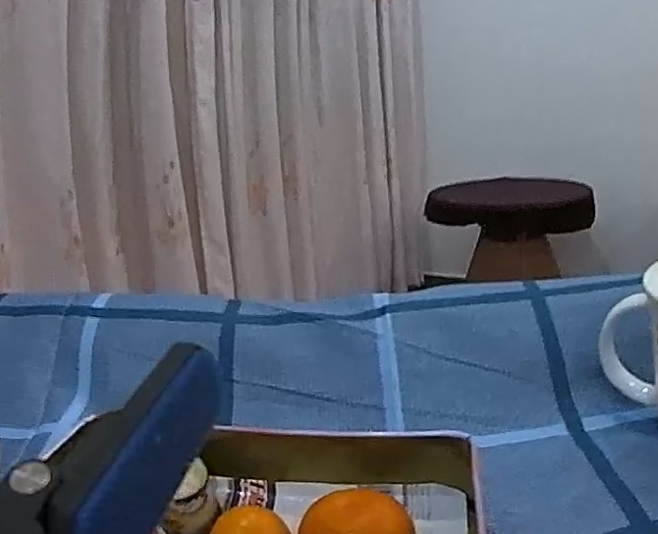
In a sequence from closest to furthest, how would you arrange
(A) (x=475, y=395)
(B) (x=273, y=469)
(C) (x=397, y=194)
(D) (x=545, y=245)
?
(B) (x=273, y=469) < (A) (x=475, y=395) < (D) (x=545, y=245) < (C) (x=397, y=194)

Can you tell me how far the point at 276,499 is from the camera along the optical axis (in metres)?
0.29

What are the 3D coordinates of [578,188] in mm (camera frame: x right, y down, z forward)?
(881, -268, 1990)

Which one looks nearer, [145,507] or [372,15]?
[145,507]

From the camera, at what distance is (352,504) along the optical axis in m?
0.24

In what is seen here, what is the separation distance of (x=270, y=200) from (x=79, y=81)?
2.436 feet

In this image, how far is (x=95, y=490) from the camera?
0.08 meters

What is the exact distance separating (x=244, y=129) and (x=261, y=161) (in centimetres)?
12.5

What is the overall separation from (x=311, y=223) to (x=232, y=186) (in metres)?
0.45

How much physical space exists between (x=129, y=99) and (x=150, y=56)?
0.12 metres

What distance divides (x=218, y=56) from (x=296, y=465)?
4.914 feet

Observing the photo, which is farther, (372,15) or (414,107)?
(414,107)

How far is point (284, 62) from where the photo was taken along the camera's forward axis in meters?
1.86

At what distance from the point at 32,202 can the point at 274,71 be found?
2.958ft

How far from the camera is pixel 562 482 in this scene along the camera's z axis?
11.00 inches

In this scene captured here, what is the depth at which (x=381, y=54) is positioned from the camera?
2.29 meters

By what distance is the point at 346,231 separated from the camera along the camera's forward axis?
225.0 centimetres

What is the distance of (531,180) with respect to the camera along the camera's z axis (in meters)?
2.23

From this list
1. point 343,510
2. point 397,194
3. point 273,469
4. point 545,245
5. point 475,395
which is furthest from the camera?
point 397,194

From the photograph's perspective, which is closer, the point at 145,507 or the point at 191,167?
the point at 145,507

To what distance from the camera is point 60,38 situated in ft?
3.88

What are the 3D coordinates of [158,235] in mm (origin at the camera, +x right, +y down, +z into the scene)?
(-434, -69, 1484)

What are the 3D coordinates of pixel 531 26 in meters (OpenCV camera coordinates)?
(0.831, -1.005, 2.275)
